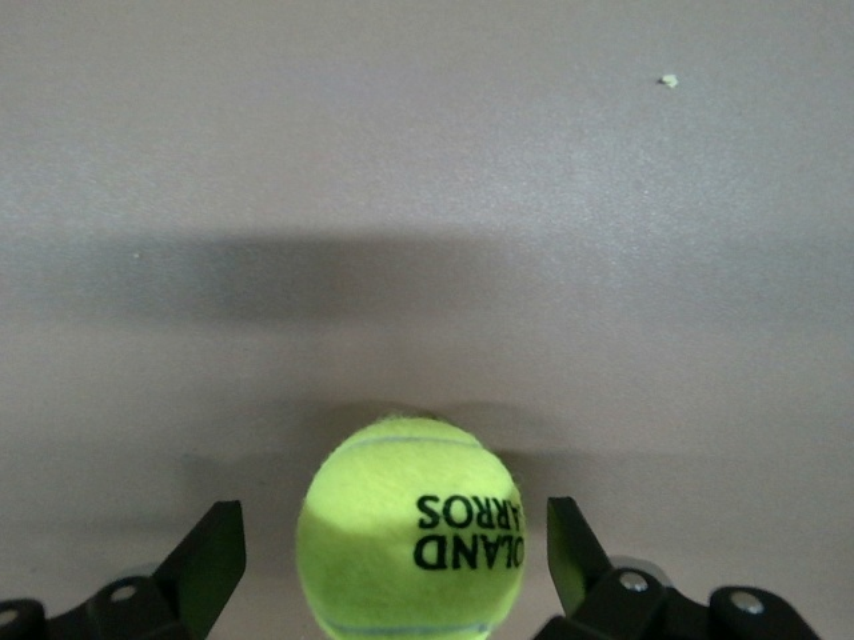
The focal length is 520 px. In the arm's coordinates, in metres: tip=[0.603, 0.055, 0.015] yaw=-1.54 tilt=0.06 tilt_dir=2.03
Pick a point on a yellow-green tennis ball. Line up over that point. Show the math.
Yellow-green tennis ball: at (411, 530)
Spot straight below the gripper: (396, 509)
Offset right in the image ~ 0.008 m
Offset up in the image ~ 0.015 m (measured in the arm's xy plane; from this camera angle, the point appears below the landing spot)
Image right, in the arm's axes = (cos(yaw), sin(yaw)) = (cos(-1.54), sin(-1.54)) = (0.031, -1.000)
Image up, in the arm's axes = (-sin(yaw), cos(yaw)) = (1.000, 0.031)
Move = offset right * image right + offset up * image up = 0.008 * (0.031, -1.000) + 0.015 * (1.000, 0.031) = (0.015, -0.008) m
New position = tip + move = (0.603, 0.055) + (0.015, -0.008) = (0.618, 0.047) m
Distance to move = sqrt(0.015**2 + (-0.008)**2) = 0.017 m
Lined up before the move (within 0.02 m)? 0.017 < 0.02, so yes
